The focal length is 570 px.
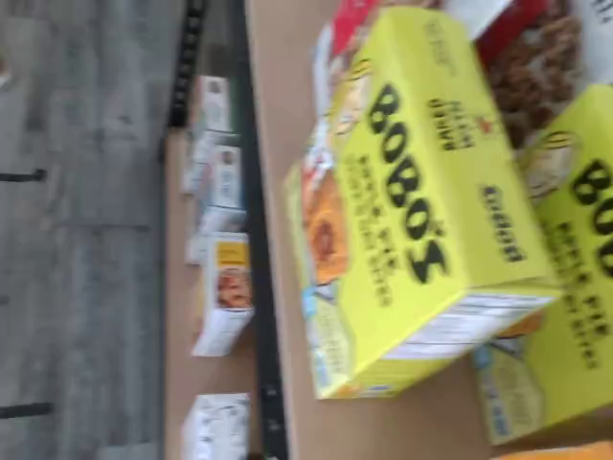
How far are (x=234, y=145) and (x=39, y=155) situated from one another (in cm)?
46.1

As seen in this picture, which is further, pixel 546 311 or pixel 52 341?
pixel 52 341

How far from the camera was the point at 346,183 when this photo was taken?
1.011 feet

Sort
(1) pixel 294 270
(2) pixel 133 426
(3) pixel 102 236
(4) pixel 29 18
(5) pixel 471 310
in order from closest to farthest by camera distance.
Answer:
(5) pixel 471 310
(1) pixel 294 270
(2) pixel 133 426
(3) pixel 102 236
(4) pixel 29 18

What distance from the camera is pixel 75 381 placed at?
38.64 inches

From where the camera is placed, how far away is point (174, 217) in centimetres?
112.5

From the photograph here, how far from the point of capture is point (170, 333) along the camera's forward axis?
3.267ft

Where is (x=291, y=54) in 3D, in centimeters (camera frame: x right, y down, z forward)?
(-1.9, -15.1, 46.9)

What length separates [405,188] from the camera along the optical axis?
256mm

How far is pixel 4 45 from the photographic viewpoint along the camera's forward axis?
131.6cm

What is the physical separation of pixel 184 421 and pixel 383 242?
75.6cm

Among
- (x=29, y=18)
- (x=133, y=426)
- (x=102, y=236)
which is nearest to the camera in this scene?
(x=133, y=426)

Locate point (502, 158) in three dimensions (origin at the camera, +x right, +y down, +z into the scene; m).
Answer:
(0.082, -0.036, 0.254)

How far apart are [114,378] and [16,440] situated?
0.561ft

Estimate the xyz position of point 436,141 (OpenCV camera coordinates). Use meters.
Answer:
(0.052, -0.042, 0.247)

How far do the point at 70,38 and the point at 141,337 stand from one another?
30.52 inches

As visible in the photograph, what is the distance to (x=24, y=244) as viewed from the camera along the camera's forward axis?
1082 mm

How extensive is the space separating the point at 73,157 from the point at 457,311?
1.141m

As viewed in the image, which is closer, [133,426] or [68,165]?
[133,426]

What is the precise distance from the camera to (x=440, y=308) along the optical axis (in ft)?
0.762

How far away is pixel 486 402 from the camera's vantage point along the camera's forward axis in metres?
0.360

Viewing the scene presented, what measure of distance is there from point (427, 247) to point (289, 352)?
0.449 feet

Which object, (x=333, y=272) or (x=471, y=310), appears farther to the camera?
(x=333, y=272)
